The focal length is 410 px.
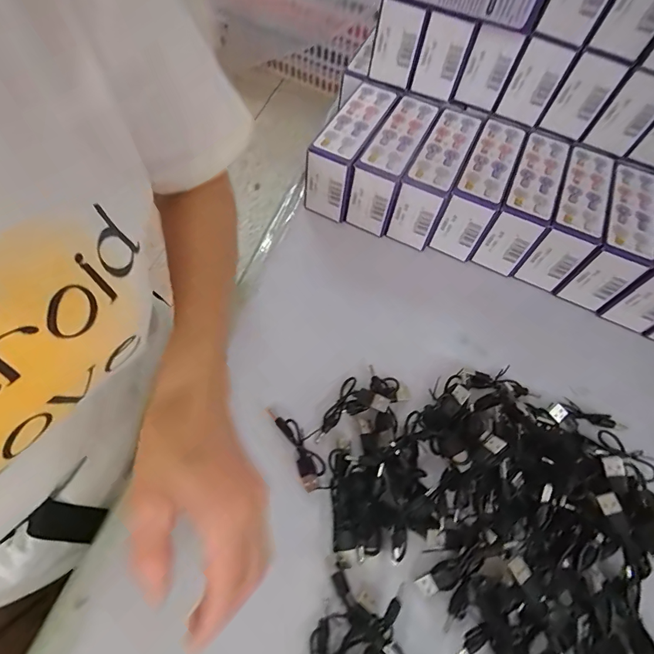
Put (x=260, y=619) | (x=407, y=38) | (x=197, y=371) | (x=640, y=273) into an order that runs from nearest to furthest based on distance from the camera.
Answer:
1. (x=197, y=371)
2. (x=260, y=619)
3. (x=640, y=273)
4. (x=407, y=38)

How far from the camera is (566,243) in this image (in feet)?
1.244

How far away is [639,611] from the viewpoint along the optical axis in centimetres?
29.0

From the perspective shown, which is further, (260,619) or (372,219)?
(372,219)

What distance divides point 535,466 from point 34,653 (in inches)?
14.18

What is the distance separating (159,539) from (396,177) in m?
0.338

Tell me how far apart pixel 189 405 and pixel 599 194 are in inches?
16.43

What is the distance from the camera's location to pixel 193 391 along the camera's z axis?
0.237 metres

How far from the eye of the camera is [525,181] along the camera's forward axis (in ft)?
1.265

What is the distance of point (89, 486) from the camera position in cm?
31.3

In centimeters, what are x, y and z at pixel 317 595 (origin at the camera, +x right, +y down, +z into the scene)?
(-0.6, 18.8, 28.7)

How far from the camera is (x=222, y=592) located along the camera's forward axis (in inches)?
8.07

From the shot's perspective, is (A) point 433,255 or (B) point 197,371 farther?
(A) point 433,255

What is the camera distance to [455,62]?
413 mm

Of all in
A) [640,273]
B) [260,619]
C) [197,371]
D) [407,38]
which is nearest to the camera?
[197,371]

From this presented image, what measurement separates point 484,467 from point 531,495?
0.175 feet

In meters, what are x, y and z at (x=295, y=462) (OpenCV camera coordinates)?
(-0.025, 0.107, 0.323)

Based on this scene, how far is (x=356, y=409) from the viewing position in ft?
1.133

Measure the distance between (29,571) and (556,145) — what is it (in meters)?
0.613

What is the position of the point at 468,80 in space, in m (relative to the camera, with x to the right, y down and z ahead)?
(0.146, -0.254, 0.423)

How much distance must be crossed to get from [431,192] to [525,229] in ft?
0.313

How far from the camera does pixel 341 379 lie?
1.393 feet
